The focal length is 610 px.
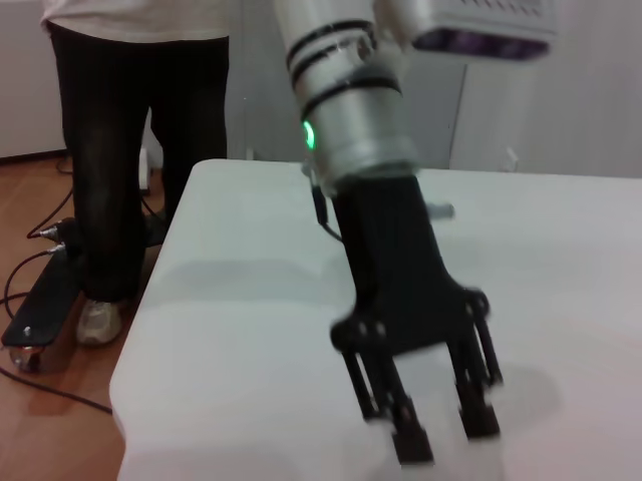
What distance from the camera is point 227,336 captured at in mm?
460

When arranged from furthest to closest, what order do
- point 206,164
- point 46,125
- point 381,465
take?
point 46,125 → point 206,164 → point 381,465

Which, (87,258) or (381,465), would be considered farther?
(87,258)

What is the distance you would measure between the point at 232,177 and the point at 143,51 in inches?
24.17

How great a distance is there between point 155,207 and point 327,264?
1405mm

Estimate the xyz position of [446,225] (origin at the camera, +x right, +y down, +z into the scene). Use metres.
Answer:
(0.121, -0.017, 0.619)

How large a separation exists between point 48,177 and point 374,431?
1.90 metres

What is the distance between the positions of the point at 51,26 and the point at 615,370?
3.562 ft

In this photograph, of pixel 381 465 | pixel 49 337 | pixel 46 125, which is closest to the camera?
pixel 381 465

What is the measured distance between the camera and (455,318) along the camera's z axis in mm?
318

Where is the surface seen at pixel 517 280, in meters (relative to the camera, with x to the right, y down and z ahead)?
(0.170, 0.034, 0.548)

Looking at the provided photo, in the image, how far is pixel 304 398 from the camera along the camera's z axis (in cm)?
41.3

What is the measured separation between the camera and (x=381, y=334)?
0.31 metres

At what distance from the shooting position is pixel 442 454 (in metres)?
0.38

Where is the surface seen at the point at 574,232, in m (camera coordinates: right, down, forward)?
(0.252, -0.010, 0.627)

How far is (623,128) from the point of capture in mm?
1100

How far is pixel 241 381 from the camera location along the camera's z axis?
423 millimetres

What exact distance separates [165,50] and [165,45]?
12mm

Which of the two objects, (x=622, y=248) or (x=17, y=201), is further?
(x=17, y=201)

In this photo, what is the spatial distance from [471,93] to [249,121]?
2.131ft

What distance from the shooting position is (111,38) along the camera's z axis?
1113 mm

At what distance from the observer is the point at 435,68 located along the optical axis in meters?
1.73
